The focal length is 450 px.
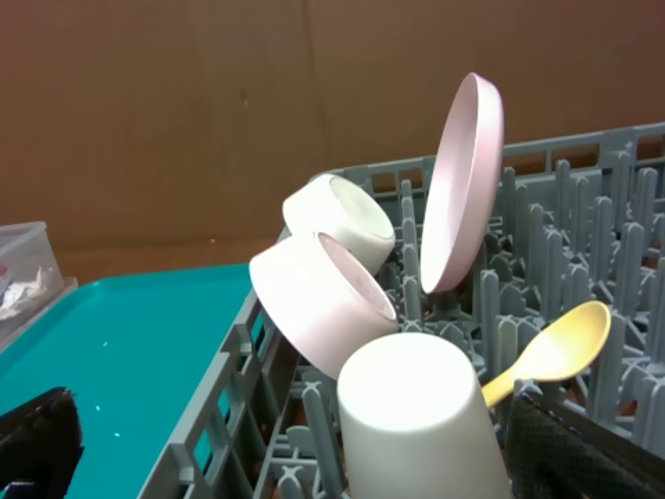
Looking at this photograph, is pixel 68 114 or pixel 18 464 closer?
pixel 18 464

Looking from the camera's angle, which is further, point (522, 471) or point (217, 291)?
point (217, 291)

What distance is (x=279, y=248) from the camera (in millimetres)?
309

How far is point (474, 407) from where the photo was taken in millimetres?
173

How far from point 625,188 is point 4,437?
0.58 metres

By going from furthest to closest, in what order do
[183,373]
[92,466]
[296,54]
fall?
[296,54], [183,373], [92,466]

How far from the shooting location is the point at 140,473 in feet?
1.03

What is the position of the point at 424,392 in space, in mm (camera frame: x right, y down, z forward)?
(35, 55, 177)

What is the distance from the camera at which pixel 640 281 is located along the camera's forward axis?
360 mm

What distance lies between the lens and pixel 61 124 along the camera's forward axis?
0.67m

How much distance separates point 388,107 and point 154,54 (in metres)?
0.32

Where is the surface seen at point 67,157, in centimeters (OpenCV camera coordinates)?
(-43.3, -15.0, 69.6)

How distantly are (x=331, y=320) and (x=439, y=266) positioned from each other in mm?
155

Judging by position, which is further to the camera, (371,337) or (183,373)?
(183,373)

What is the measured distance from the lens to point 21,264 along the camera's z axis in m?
0.55

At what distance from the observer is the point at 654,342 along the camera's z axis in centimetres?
31.9

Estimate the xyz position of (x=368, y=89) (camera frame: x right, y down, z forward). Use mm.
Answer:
(43, -197, 561)

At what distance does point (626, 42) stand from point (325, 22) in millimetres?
321

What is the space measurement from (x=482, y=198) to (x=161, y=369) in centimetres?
32.5

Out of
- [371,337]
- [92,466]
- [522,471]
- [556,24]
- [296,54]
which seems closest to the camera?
[522,471]

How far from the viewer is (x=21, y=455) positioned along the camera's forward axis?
71mm

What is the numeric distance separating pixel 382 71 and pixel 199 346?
38.2 cm

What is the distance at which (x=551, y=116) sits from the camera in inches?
21.21
